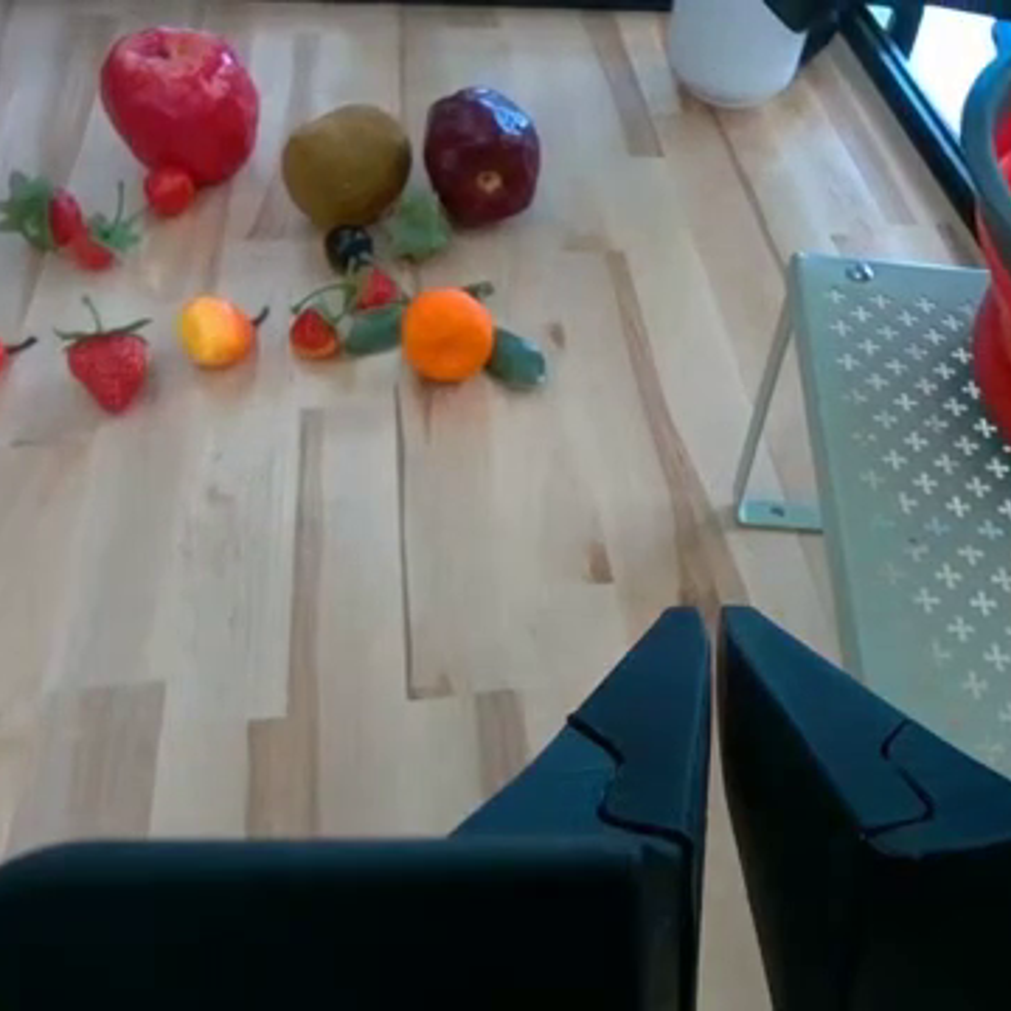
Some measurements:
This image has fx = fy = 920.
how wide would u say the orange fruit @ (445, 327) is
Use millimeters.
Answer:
approximately 42 mm
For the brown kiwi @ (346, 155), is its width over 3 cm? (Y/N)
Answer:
Y
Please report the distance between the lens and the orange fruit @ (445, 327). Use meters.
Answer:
approximately 0.425 m
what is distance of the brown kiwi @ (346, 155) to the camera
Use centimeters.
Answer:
approximately 47.6 cm
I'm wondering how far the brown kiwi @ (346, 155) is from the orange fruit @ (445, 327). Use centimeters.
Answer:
approximately 12.9 cm
